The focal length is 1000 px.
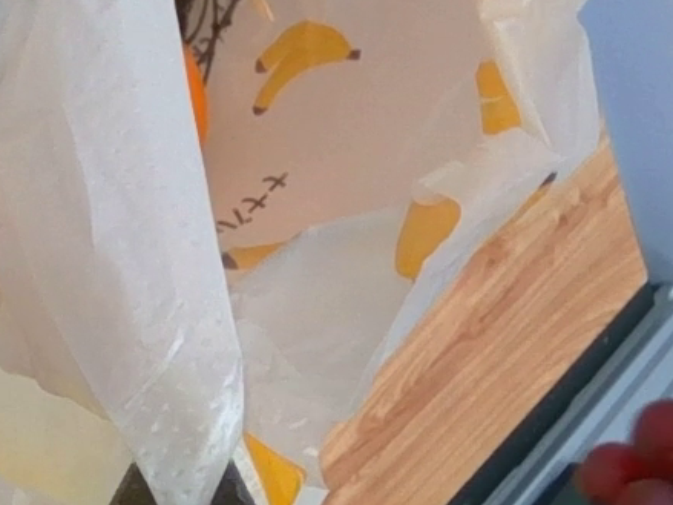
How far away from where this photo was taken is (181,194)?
99mm

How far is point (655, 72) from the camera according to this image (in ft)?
2.391

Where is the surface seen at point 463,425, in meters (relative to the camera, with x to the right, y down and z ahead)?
(0.070, 0.099, 0.575)

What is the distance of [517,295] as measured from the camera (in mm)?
619

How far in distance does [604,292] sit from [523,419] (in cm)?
11.4

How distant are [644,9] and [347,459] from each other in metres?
0.388

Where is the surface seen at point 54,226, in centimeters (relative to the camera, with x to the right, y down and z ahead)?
(-2.8, -0.3, 9.8)

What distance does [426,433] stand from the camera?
1.810 feet

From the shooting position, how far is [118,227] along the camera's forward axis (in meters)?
0.097

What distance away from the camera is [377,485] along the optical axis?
1.705 feet

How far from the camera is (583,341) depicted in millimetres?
669

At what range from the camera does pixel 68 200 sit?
0.318 ft

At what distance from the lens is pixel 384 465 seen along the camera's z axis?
1.721ft

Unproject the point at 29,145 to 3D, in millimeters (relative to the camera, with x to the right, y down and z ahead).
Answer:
(-31, -11, 97)
